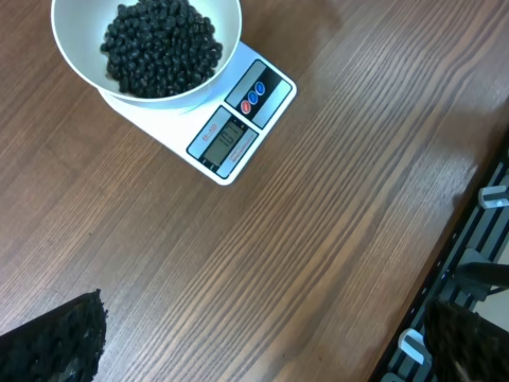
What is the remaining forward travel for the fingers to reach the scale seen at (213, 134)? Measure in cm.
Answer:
About 30.1 centimeters.
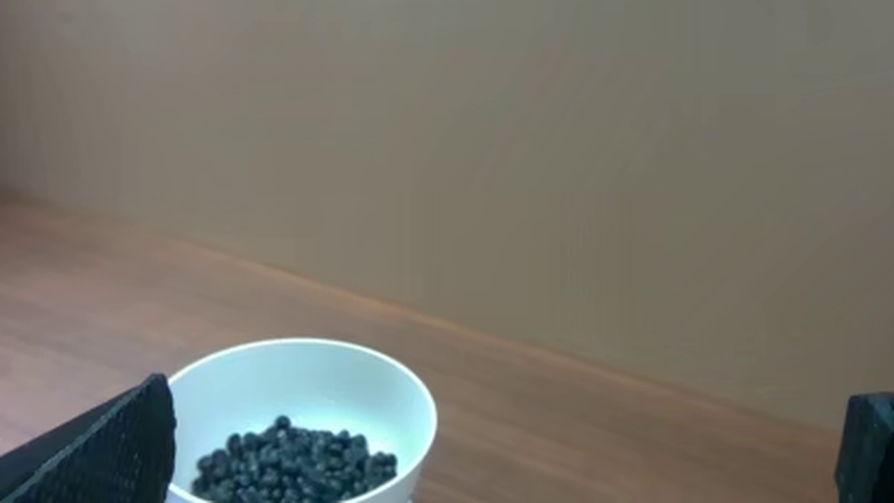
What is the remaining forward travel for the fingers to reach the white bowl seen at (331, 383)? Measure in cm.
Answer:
About 31.4 centimeters.
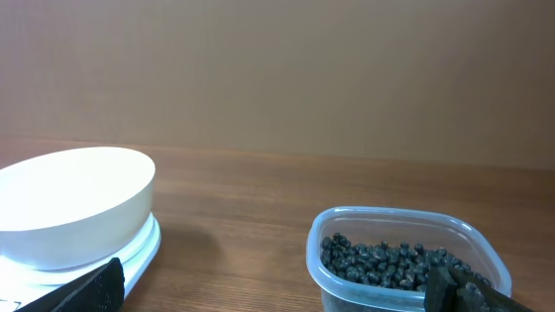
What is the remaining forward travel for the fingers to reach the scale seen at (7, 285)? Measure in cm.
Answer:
About 15.0 centimeters.
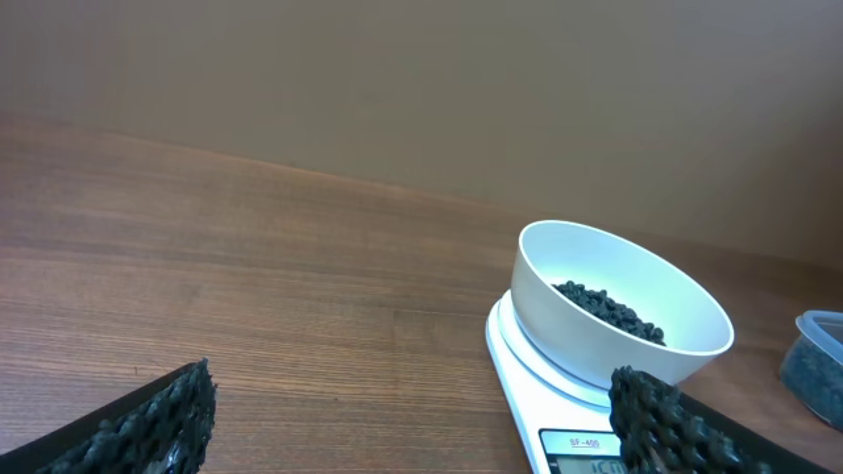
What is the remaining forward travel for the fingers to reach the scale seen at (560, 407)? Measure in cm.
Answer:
About 15.2 centimeters.
